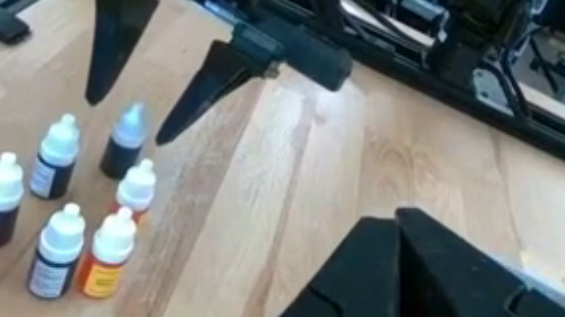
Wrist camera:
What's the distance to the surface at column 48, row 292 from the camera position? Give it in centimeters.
30cm.
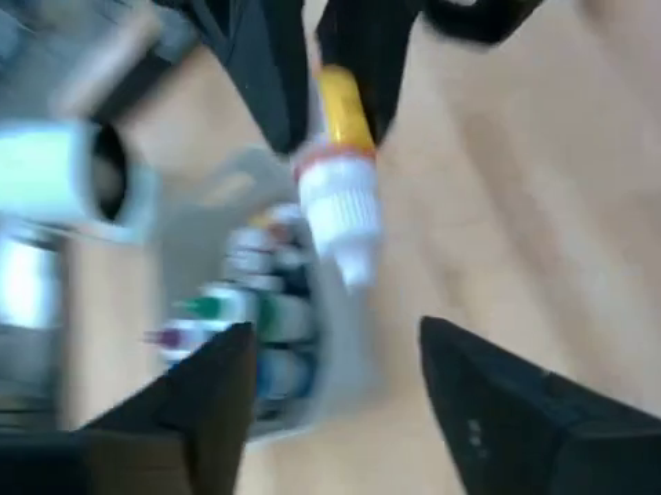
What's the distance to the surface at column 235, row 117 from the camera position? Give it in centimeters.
46cm.
